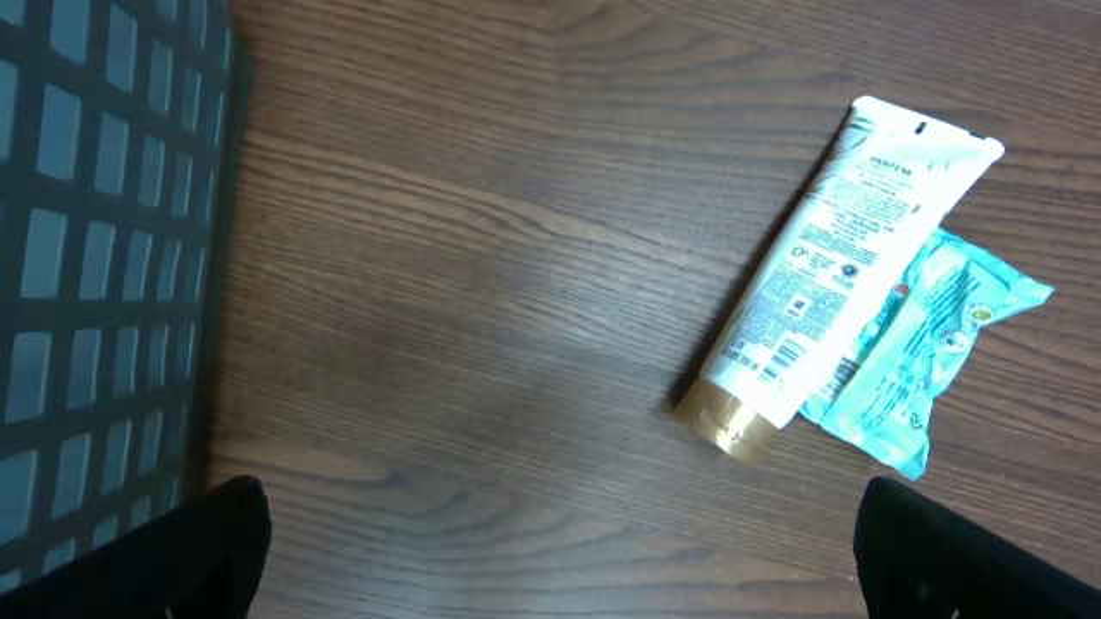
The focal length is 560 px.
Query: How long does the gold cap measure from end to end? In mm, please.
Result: around 46 mm
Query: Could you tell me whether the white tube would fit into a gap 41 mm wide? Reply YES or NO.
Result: NO
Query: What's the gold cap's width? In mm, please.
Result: around 24 mm
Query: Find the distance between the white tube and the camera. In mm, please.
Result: around 289 mm
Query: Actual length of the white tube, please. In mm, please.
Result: around 208 mm
